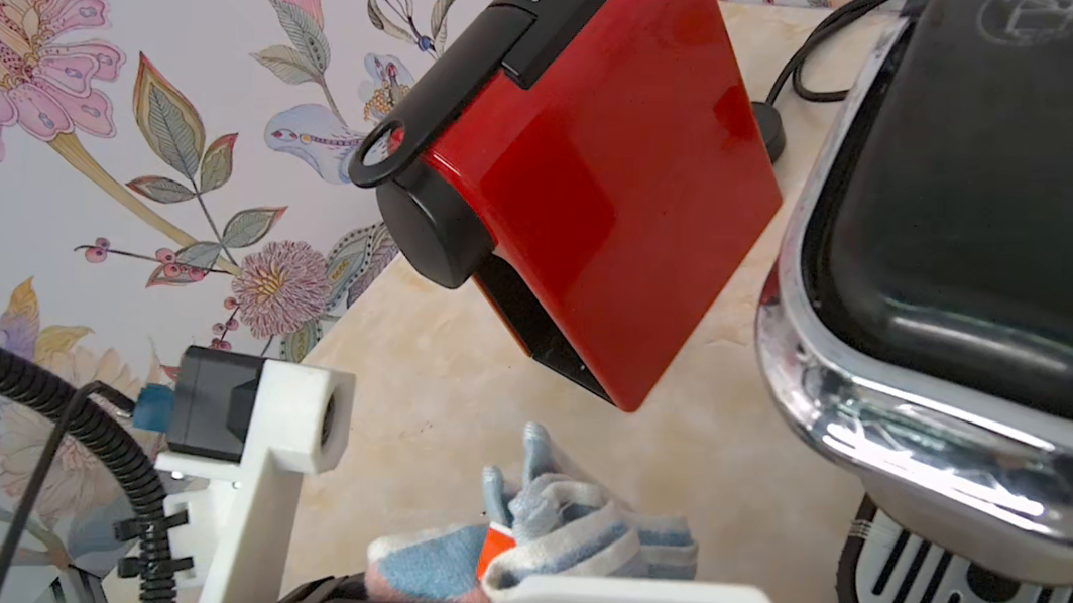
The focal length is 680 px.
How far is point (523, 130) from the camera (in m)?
0.311
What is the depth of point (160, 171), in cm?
53.7
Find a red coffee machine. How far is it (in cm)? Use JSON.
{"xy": [565, 167], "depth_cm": 33.2}
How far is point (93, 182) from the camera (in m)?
0.508
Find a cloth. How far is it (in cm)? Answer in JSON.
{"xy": [471, 559], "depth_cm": 20.1}
